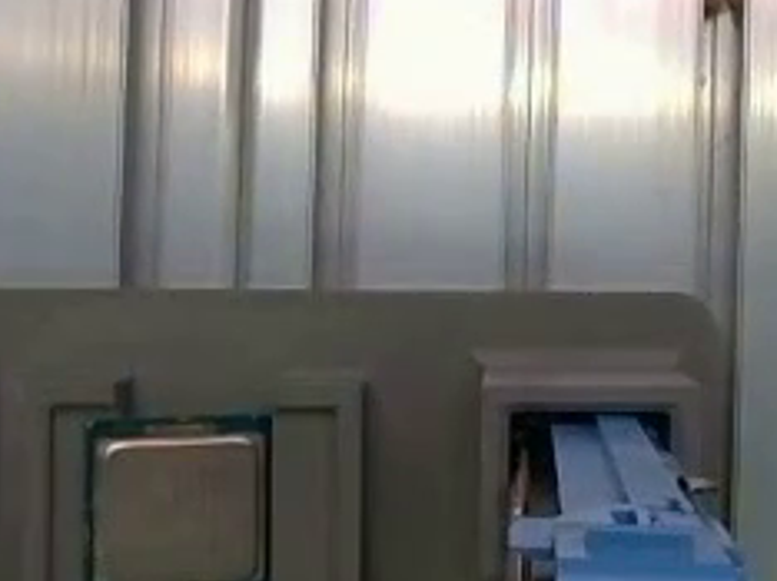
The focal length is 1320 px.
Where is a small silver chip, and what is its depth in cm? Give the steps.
Location: (180, 493)
Opposite edges: (91, 512), (263, 512)
Size in the image = 263 - 91 = 172 px
Real size ≈ 3.2 cm
Distance = focal length × real size / size in the image = 1320 × 3.2 / 172 = 24.6 cm
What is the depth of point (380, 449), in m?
0.263
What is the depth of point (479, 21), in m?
0.277
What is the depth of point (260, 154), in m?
0.275
